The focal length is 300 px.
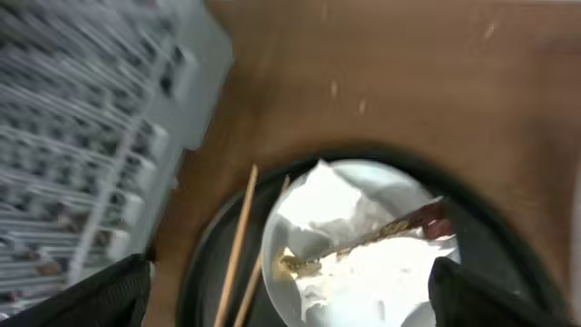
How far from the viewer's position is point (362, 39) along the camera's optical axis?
0.377 metres

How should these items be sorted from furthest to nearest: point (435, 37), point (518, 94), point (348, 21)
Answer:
point (348, 21)
point (435, 37)
point (518, 94)

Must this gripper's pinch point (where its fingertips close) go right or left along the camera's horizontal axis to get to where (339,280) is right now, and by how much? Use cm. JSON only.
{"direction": "right", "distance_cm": 5.3}

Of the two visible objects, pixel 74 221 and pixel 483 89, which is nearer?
pixel 483 89

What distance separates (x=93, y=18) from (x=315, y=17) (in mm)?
344

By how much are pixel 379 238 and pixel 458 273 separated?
212 millimetres

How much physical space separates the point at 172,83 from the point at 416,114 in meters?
0.278

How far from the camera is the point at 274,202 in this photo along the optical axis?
338mm

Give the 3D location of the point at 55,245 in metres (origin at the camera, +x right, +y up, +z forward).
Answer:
(-0.317, -0.114, 0.399)

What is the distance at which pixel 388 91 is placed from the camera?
34.8 centimetres

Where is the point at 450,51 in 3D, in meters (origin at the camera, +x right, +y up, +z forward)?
(0.190, 0.130, 0.342)

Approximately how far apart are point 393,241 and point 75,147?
45.4 centimetres

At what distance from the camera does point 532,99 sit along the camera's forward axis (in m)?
0.304

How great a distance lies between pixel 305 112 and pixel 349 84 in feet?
0.207

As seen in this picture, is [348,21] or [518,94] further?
[348,21]

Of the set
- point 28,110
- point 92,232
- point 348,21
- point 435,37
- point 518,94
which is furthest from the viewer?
point 28,110

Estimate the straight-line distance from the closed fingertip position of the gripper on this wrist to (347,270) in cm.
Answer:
22.7

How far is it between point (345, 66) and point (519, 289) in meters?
0.292

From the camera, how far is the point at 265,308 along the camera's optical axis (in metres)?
0.313

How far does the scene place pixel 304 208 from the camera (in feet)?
1.029

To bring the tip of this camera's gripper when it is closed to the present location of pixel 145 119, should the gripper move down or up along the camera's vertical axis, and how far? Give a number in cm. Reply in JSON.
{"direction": "up", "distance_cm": 8.0}

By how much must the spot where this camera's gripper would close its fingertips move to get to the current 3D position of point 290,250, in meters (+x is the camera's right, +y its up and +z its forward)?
(0.003, -0.059, 0.219)

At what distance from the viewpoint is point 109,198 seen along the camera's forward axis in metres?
0.288

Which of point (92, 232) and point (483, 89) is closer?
point (92, 232)

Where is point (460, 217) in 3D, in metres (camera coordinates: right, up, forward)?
(0.169, -0.054, 0.286)

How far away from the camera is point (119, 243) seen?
1.024 feet

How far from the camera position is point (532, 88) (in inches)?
12.08
